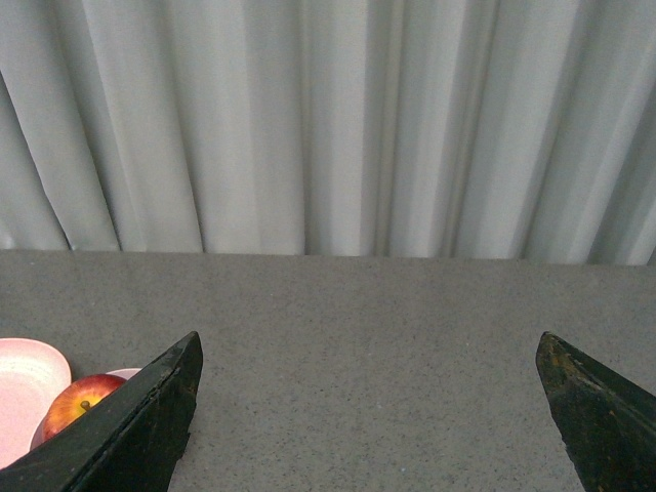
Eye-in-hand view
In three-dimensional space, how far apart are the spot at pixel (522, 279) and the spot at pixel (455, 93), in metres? 0.303
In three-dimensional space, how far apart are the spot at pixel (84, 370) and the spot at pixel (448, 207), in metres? 0.576
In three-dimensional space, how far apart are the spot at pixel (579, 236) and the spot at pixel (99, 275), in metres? 0.787
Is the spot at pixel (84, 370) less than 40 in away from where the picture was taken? Yes
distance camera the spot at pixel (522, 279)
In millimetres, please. 641
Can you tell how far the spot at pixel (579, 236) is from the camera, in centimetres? 68.0
